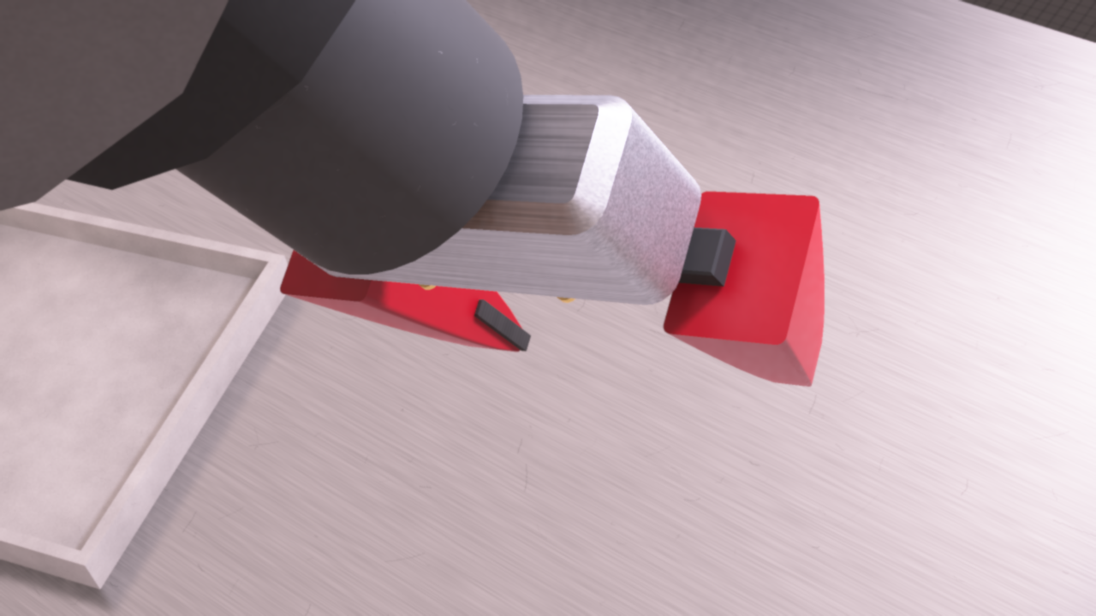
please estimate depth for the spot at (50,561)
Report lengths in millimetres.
About 679 millimetres
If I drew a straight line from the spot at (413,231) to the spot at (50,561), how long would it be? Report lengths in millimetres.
About 496 millimetres
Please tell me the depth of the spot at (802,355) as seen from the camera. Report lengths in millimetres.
About 289 millimetres
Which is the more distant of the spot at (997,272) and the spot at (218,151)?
The spot at (997,272)
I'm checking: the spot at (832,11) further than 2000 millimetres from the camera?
No
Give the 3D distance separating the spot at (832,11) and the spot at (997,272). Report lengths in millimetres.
About 229 millimetres
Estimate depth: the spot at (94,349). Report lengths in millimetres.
About 779 millimetres
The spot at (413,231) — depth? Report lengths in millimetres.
About 246 millimetres
